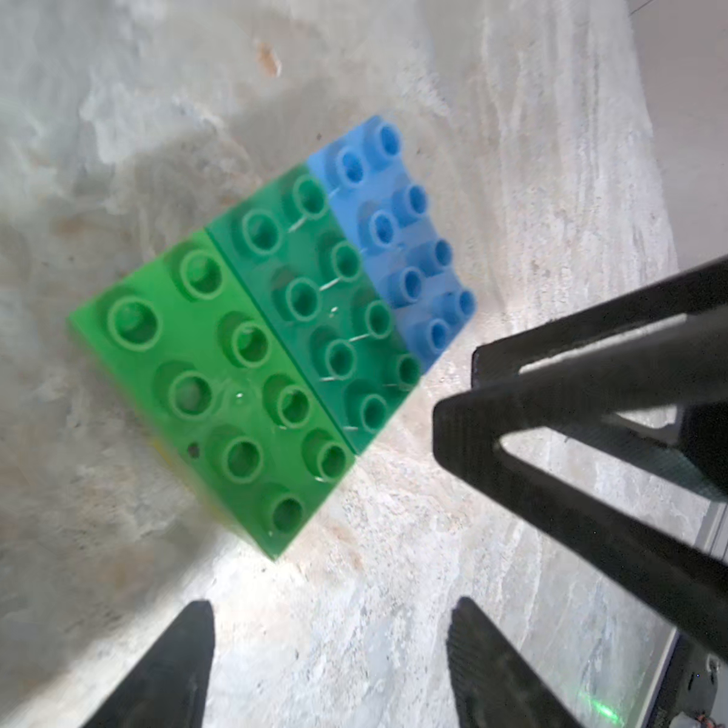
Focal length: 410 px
After going 78 millimeters forward, am I still short of the lego block @ (271, 353)?
(A) No
(B) Yes
A
From the gripper's perspective, how far above or below its aim is the lego block @ (271, 353)?
(A) up: 47 millimeters
(B) down: 47 millimeters
A
Find the left/right offset of the lego block @ (271, 353) relative to the tips of the gripper.
Left: 16 millimeters
